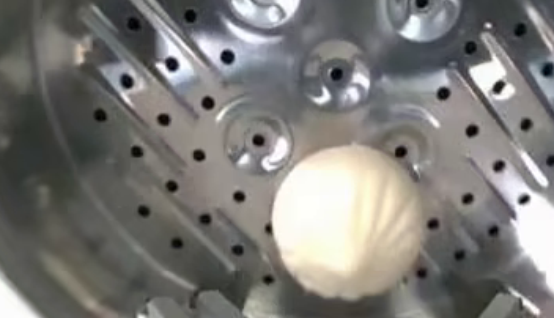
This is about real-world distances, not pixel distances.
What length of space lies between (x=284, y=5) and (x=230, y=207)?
10.6 centimetres

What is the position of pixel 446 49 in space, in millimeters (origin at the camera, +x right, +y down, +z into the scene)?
(79, -51, 238)

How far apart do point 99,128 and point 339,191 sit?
0.123 m

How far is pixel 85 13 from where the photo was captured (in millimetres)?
248

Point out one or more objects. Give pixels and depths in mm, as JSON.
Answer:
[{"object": "baozi", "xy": [347, 221], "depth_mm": 232}, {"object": "steamer", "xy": [336, 73], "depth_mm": 249}]

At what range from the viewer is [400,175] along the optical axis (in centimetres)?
24.2

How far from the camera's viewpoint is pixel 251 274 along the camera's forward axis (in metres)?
0.291

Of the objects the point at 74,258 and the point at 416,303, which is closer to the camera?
the point at 74,258

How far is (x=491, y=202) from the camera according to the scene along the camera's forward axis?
259 millimetres

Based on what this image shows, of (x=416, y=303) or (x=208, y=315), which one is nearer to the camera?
(x=208, y=315)

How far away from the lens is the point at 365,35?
24.0cm

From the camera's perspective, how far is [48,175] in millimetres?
253

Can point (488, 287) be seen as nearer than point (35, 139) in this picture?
No

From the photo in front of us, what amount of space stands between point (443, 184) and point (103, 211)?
176 millimetres

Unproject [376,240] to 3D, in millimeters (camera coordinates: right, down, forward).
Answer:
(45, 36, 231)

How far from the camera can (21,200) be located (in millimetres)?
230

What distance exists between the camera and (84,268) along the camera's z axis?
0.239 m
